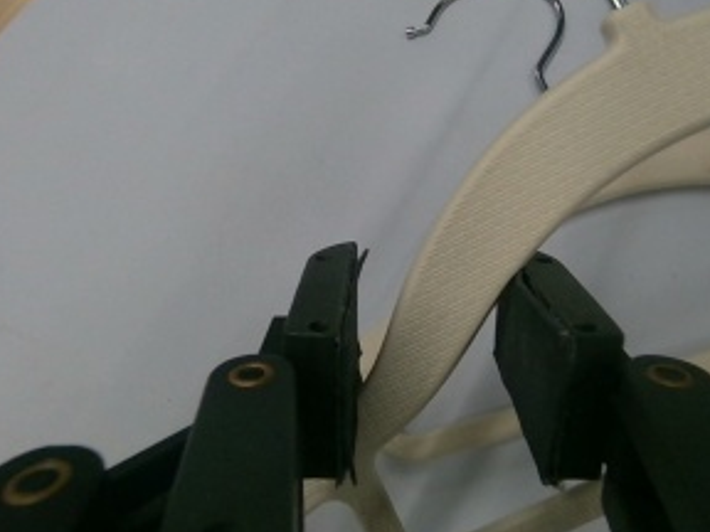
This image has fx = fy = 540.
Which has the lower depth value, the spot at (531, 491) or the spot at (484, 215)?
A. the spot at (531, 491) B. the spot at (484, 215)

B

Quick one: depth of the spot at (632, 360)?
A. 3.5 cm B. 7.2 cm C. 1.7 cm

B

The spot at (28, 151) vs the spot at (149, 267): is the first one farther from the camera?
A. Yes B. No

A

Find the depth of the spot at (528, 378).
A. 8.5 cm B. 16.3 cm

A

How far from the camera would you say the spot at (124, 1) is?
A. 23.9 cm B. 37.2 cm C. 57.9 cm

A

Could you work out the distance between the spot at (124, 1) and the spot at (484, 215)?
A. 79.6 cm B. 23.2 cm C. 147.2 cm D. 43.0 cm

B

